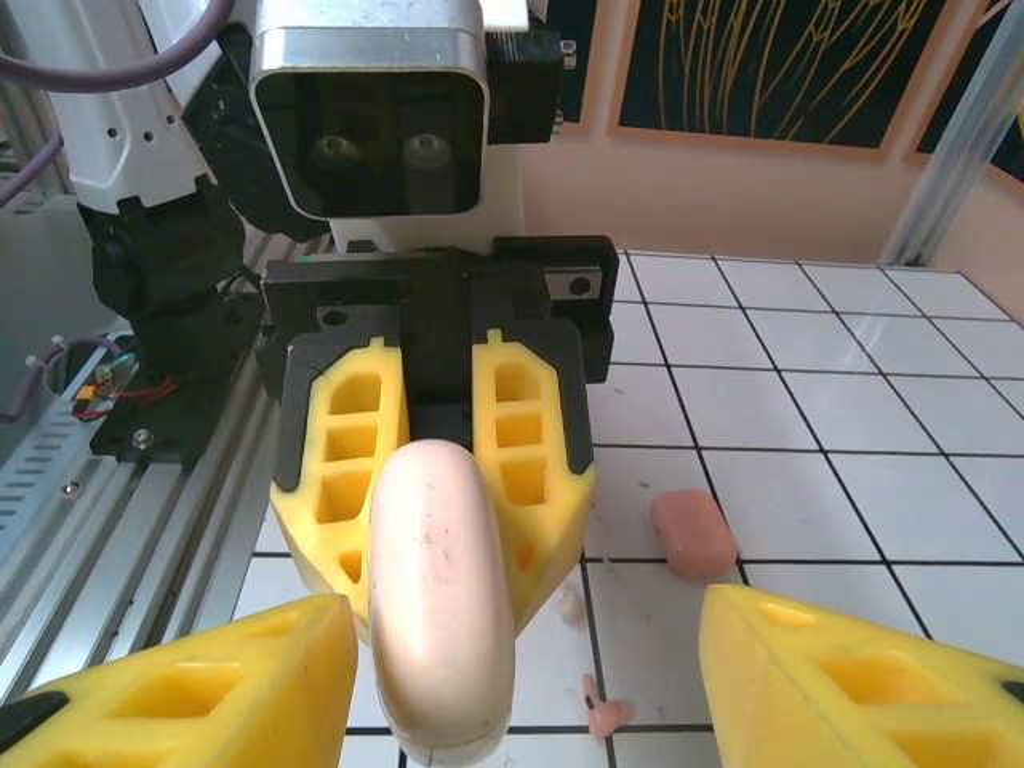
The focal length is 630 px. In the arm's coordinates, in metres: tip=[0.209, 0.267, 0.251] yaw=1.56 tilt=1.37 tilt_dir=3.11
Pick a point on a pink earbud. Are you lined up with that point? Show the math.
Pink earbud: pixel (692, 533)
Going straight down, the gripper lands at: (522, 635)
Gap right in the image ~ 0.134 m
Gap up in the image ~ 0.198 m
Image right, in the arm's axes = (cos(yaw), sin(yaw)) = (cos(1.56), sin(1.56)) = (0.011, 1.000)
Image up, in the arm's axes = (-sin(yaw), cos(yaw)) = (-1.000, 0.011)
Move = gap right * image right + gap up * image up = 0.134 * (0.011, 1.000) + 0.198 * (-1.000, 0.011) = (-0.197, 0.136) m
Goal = tip + move = (0.209, 0.267) + (-0.197, 0.136) = (0.012, 0.403) m
Length of the move = sqrt((-0.197)**2 + 0.136**2) = 0.239 m
Lined up (within 0.02 m)? 0.239 >= 0.02, so no
